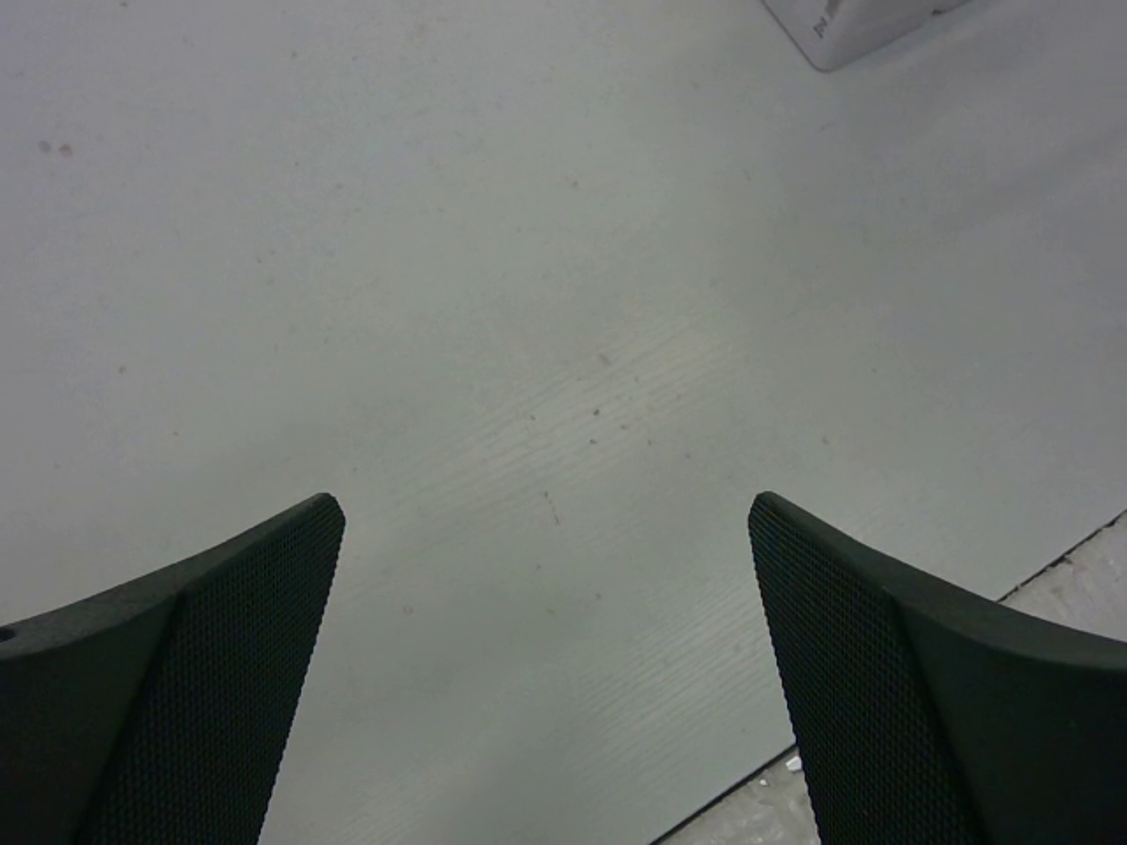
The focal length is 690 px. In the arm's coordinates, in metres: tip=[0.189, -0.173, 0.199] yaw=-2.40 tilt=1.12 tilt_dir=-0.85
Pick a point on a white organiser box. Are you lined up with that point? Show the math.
White organiser box: at (832, 30)
Where the gripper would land, going straight down: (529, 588)
Gap right in the image: about 0.167 m
Gap up in the image: about 0.311 m
Image right, in the arm's axes = (cos(yaw), sin(yaw)) = (cos(-2.40), sin(-2.40)) = (-0.737, -0.675)
Image up, in the arm's axes = (-sin(yaw), cos(yaw)) = (0.675, -0.737)
Move = gap right * image right + gap up * image up = 0.167 * (-0.737, -0.675) + 0.311 * (0.675, -0.737) = (0.087, -0.342) m
Goal = tip + move = (0.189, -0.173) + (0.087, -0.342) = (0.276, -0.515) m
Distance to move = sqrt(0.087^2 + (-0.342)^2) = 0.353 m
Lined up (within 0.02 m)? 0.353 >= 0.02, so no
